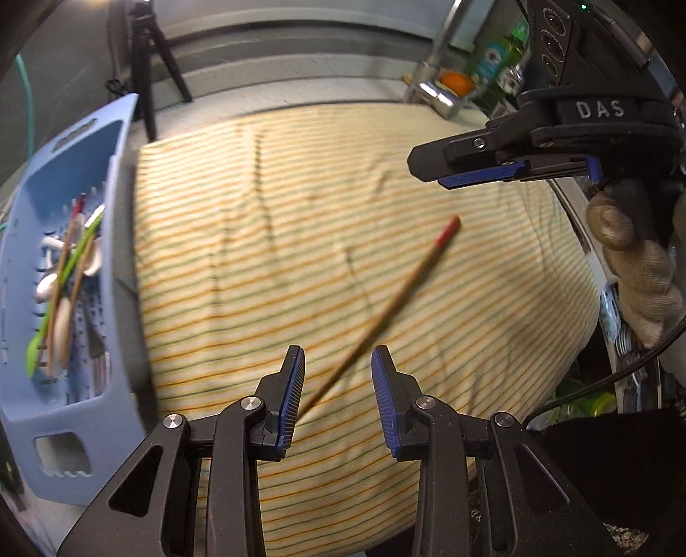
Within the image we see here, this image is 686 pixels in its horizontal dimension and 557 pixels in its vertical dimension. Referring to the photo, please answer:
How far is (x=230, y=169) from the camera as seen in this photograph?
206 millimetres

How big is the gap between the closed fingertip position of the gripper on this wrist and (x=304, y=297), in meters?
0.059

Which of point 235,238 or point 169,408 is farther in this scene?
point 235,238

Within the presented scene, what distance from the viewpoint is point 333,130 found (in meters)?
0.250

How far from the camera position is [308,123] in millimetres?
247

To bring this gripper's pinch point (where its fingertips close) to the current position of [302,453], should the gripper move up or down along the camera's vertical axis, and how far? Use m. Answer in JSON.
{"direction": "down", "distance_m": 0.068}

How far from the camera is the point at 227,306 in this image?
0.164 metres

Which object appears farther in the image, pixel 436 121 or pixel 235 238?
pixel 436 121

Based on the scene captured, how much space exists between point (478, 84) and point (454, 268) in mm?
541

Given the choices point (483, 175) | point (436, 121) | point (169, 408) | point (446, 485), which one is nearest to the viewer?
point (446, 485)

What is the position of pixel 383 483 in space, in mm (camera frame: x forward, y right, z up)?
(137, 30, -132)

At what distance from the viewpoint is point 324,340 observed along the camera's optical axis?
17.0cm

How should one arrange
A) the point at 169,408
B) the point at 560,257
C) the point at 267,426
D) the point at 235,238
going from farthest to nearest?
the point at 560,257, the point at 235,238, the point at 169,408, the point at 267,426

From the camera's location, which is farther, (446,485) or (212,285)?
(212,285)

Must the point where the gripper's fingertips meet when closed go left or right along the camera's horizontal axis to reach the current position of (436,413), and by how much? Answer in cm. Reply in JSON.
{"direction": "right", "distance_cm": 3.1}

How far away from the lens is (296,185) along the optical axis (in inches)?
8.35

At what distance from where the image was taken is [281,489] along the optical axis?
0.410 feet

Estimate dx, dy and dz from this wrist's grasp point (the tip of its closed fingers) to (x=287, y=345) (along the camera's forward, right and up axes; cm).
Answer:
(3.3, -3.2, -0.4)

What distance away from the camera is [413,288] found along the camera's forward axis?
19.6 cm

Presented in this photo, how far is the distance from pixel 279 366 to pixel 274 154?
18.7 centimetres

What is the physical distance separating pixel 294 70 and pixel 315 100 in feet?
0.282

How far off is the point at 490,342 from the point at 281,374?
174 millimetres

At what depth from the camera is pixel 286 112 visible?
246mm

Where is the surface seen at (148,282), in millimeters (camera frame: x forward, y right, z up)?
(158, -140, 2)

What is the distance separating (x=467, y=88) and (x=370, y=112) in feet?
1.119

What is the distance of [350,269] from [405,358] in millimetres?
75

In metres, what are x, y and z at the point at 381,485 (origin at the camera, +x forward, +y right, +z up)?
(0.136, 0.029, -0.133)
